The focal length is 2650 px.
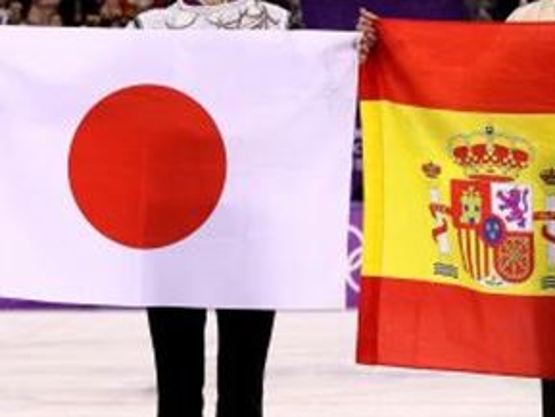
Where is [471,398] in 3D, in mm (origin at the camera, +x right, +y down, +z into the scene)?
(1020, 999, 14011)

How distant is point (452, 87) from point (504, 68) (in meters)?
0.17

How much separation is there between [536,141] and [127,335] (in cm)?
1061

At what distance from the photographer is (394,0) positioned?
3130cm

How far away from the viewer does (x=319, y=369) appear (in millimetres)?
15813

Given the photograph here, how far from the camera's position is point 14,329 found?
19081 millimetres

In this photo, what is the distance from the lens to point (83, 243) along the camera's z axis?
824cm

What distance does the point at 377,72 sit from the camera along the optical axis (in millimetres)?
8244

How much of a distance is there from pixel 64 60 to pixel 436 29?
3.82 ft

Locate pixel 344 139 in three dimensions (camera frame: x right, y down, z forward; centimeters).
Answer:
(21, -22, 831)

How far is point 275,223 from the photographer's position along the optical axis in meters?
8.18

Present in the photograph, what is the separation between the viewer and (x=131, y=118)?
8221mm

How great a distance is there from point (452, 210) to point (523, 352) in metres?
0.49

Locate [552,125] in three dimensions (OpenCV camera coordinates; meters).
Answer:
(0.83, -0.25, 8.02)

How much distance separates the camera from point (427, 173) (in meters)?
8.17

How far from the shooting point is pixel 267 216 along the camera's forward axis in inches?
322

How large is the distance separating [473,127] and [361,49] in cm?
43

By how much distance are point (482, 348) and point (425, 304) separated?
0.23m
